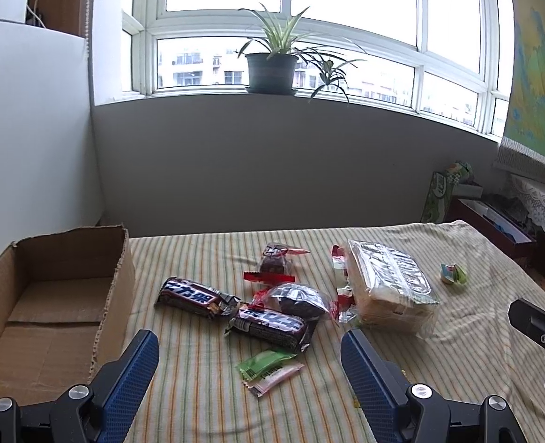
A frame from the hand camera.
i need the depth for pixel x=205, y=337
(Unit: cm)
Close to 24.3 cm.

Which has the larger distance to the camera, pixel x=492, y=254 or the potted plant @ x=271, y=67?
The potted plant @ x=271, y=67 is the farther one.

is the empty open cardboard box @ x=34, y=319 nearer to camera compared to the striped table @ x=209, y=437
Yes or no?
no

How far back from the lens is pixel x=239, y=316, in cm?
Maybe 24.4 cm.

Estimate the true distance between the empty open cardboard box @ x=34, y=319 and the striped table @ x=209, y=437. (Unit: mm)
Around 226 mm, point to point.

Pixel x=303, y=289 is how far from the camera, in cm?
It's about 26.6 cm away.

